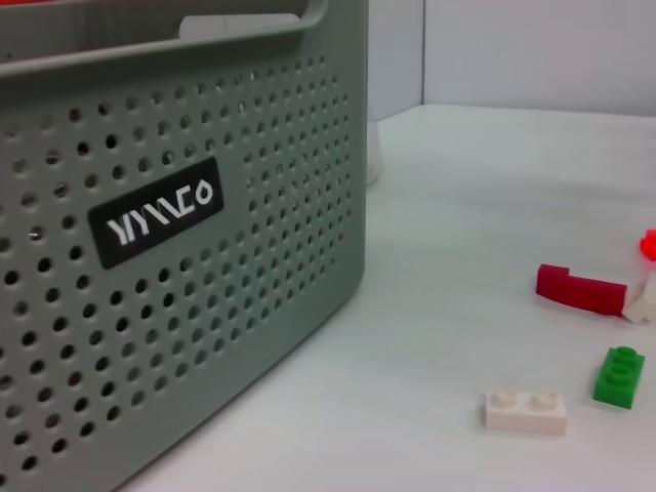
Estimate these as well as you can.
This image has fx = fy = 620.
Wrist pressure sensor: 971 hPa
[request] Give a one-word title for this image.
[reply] Bricks
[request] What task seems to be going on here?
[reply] Probably sorting or tidying toy bricks
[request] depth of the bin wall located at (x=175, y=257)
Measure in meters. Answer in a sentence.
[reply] The distance between the lens and the bin wall located at (x=175, y=257) is 0.230 m.
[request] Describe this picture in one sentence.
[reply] A grey-green perforated plastic bin with a dark label stands on a white surface, with a few small toy bricks in red, white and green lying to its right.
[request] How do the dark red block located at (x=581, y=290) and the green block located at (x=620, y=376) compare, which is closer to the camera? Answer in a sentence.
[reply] Of the dark red block located at (x=581, y=290) and the green block located at (x=620, y=376), the shallower in depth is the green block.
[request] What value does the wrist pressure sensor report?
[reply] 971 hPa
